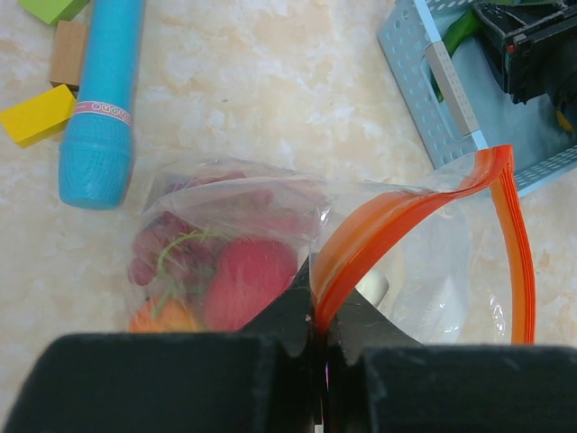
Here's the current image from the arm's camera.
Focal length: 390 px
1. Quick check: how far is the spot at 92,194 from the spot at 145,197 (centimetres)?
Approx. 4.8 centimeters.
2. Quick check: how far is the spot at 562,85 from the spot at 537,377 (centimetres)?
Approx. 37.9 centimeters.
3. Quick check: how far is the spot at 11,231 from the spot at 189,246 (centimetres)?
Approx. 12.6 centimeters.
4. i need the depth for the spot at 562,85
Give it in centimetres.
Approx. 31.5 centimeters.
5. What's the difference between how far the spot at 189,246 is and how far the spot at 537,377 is from the camera (centimetres)?
Approx. 25.5 centimeters.
6. Could you figure out which of the spot at 92,194 and the spot at 145,197 is farther away?
The spot at 145,197.
7. The spot at 279,146 or the spot at 11,231: which one is farther away from the camera?
The spot at 279,146.
